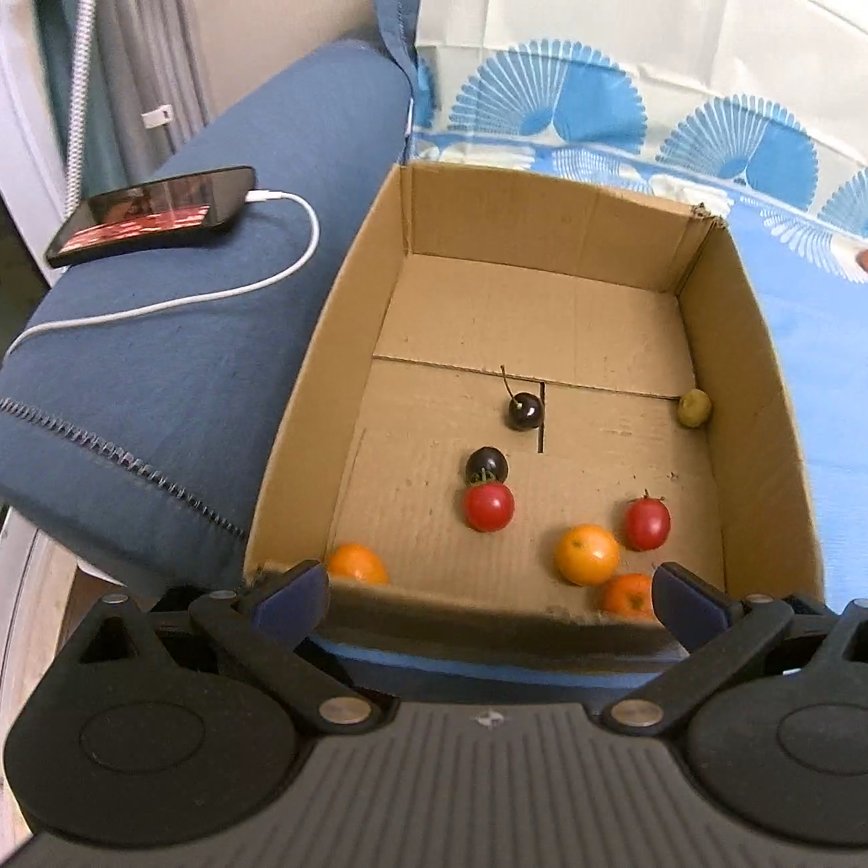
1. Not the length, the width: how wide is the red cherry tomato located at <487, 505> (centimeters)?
3.1 centimeters
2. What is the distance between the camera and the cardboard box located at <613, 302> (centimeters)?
43.2 centimeters
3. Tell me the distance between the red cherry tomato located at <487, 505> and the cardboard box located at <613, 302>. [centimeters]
24.1 centimeters
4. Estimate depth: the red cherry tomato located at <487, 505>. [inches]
11.8 inches
